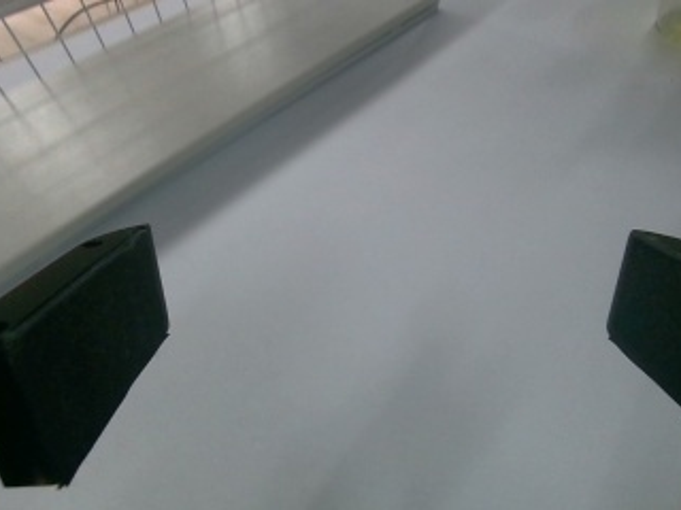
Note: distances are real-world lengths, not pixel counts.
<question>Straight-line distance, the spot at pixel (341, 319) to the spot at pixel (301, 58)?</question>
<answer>Roughly 20.0 cm.</answer>
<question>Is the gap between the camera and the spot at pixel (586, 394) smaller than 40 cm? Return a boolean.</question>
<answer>True</answer>
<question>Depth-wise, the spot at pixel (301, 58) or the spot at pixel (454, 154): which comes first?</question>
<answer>The spot at pixel (454, 154).</answer>
